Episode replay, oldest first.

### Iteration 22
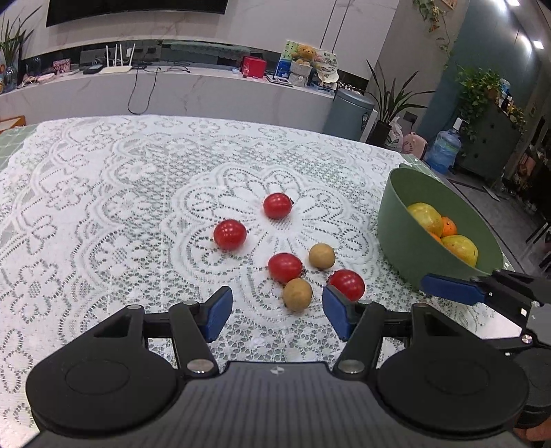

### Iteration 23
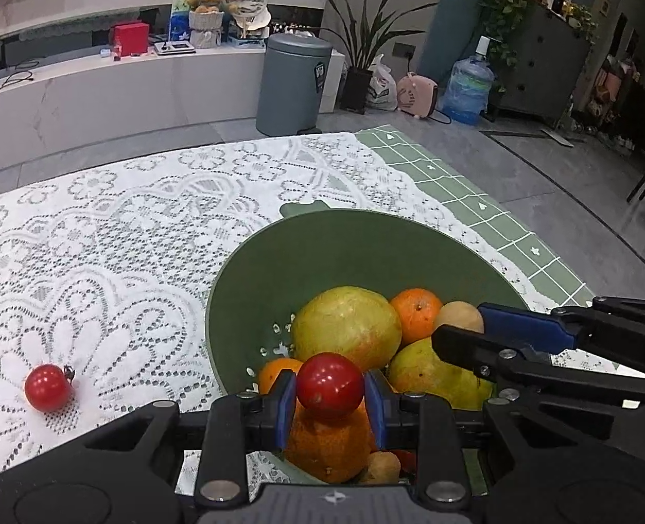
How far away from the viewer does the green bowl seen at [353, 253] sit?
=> 270 millimetres
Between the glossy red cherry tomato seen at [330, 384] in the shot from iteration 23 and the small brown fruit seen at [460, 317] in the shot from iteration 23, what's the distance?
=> 76 millimetres
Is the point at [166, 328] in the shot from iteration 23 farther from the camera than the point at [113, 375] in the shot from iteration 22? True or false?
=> True
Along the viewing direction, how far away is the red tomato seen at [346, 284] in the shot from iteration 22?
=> 222 millimetres
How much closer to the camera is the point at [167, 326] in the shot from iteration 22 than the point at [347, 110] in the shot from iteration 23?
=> 1762 millimetres
